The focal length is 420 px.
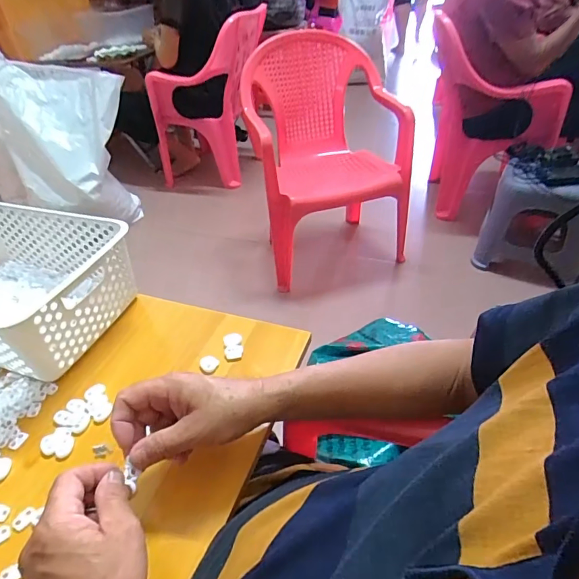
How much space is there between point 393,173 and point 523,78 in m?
0.55

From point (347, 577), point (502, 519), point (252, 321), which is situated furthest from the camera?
point (252, 321)

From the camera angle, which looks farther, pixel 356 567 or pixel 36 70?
pixel 36 70

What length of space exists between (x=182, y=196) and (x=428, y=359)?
1.70 meters

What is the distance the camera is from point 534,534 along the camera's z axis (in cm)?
17.6

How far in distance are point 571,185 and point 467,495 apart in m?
1.31

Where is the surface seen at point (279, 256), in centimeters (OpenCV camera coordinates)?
(-2.9, -10.0, 127.0)

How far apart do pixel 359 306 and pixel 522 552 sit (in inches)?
47.24

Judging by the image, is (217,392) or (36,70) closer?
(217,392)

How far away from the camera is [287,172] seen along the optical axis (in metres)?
1.34

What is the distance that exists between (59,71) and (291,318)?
1.20 metres

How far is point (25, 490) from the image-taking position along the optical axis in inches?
15.97

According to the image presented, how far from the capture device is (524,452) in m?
0.21

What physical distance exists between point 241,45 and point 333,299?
1.09 meters

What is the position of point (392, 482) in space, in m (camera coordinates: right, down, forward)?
(0.065, 0.123, 0.270)

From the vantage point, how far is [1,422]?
18.19 inches

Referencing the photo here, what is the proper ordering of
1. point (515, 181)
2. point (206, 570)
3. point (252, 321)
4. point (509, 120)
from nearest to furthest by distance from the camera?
1. point (206, 570)
2. point (252, 321)
3. point (515, 181)
4. point (509, 120)

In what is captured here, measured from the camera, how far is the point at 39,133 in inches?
57.49

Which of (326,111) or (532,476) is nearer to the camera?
(532,476)

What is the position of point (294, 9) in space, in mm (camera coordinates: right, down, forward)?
(27, -1480, 2240)

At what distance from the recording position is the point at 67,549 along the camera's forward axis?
10.86 inches

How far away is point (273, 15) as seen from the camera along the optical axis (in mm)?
2161

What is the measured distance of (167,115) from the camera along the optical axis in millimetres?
1841
